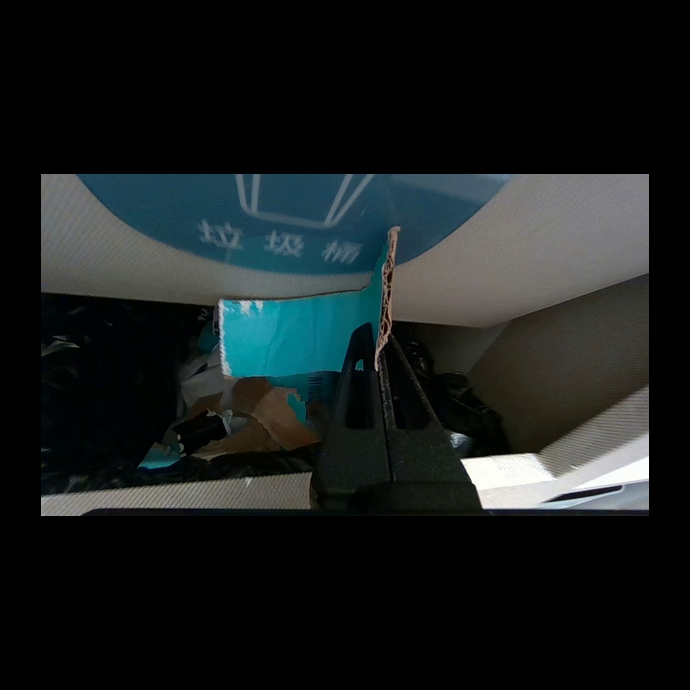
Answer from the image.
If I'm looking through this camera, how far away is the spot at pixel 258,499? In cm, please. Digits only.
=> 12.8
